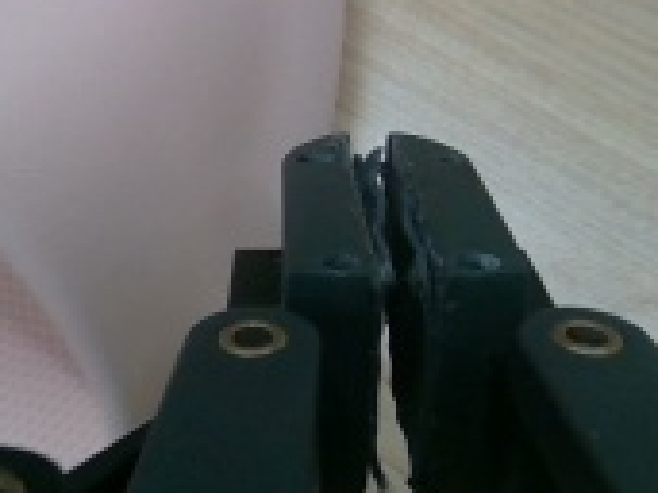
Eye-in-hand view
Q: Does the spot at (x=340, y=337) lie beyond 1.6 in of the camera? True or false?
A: True
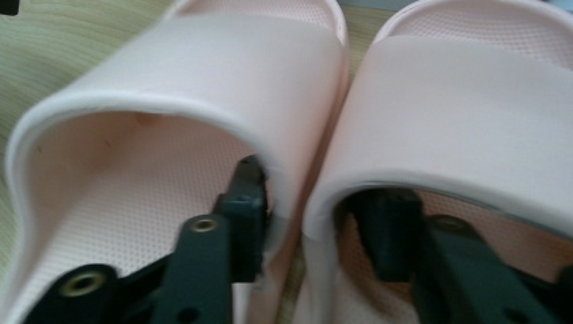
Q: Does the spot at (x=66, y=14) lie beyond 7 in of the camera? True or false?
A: True
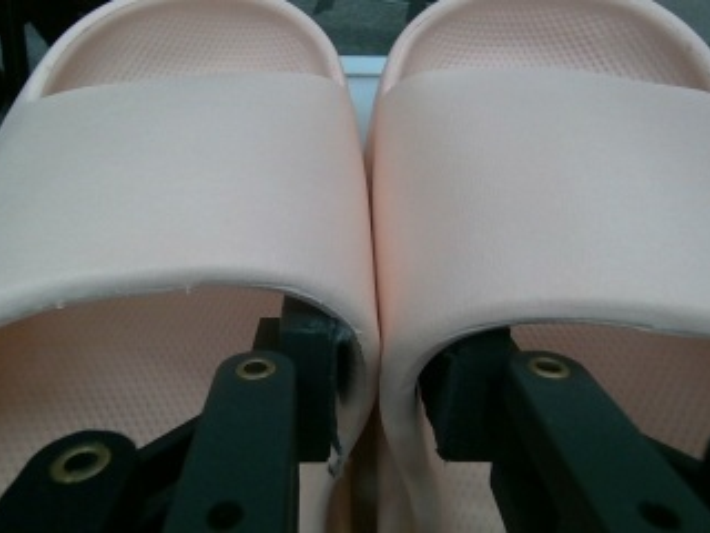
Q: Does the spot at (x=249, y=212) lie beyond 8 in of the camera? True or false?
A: False
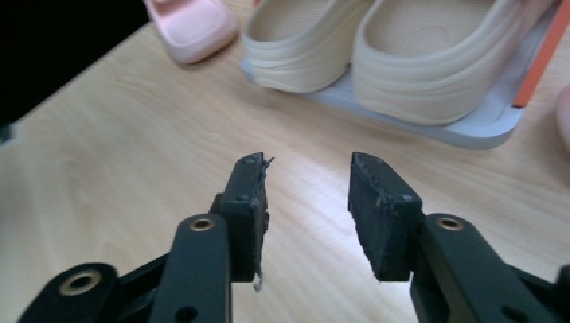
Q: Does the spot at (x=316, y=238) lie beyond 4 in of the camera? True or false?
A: True
